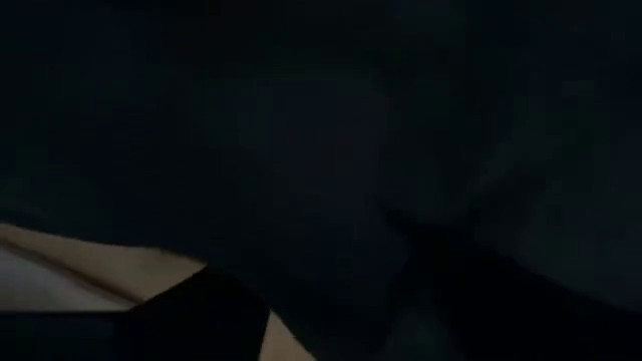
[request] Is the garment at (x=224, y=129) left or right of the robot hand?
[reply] left
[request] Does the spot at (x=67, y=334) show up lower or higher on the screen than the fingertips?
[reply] In the shot, the spot at (x=67, y=334) appears lower than the fingertips.
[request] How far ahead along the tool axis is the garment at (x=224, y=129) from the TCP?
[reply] 0.006 m ahead.
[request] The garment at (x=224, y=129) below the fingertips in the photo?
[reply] No.
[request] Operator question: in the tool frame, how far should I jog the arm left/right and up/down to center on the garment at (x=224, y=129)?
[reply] You'd move 0.042 m left and 0.036 m up.
